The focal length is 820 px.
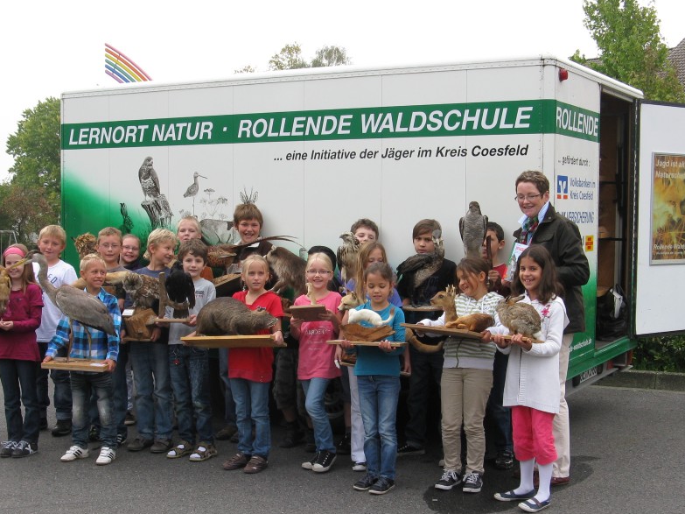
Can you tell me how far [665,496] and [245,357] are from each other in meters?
2.96

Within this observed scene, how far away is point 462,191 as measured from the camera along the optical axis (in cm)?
618

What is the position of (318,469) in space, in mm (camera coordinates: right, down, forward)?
(-176, 1528, 5910)

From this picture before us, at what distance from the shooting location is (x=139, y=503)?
5198 millimetres

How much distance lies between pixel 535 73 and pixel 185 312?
3.10 metres

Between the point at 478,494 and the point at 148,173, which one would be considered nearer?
the point at 478,494

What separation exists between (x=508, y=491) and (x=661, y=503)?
0.94 m

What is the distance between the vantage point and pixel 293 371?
21.7ft

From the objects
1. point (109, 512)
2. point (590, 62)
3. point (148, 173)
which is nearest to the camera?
point (109, 512)

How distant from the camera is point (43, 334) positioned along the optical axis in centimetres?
683

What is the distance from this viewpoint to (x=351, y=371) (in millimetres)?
5860

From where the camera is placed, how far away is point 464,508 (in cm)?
512

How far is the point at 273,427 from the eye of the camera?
289 inches

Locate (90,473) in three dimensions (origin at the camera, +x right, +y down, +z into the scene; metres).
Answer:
(-1.80, 1.55, 5.87)

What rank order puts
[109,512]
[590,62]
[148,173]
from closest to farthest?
[109,512] < [148,173] < [590,62]

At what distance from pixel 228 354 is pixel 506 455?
7.08 ft

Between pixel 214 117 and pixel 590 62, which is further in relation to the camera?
pixel 590 62

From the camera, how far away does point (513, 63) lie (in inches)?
235

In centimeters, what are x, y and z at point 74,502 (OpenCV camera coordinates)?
(-170, 156, 523)

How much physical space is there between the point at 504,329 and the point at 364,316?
90 cm

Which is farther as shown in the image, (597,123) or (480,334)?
(597,123)

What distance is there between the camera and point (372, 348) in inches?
217

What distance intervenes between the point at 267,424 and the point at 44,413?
2.38m
